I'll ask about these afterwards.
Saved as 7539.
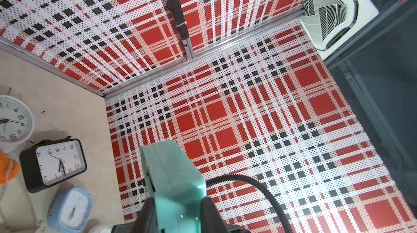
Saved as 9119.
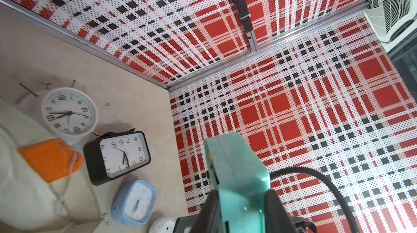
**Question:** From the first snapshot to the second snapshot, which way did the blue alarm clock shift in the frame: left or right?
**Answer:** Right

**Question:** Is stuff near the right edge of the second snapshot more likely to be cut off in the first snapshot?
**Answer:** No

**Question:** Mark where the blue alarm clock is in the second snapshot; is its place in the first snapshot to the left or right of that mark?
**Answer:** Left

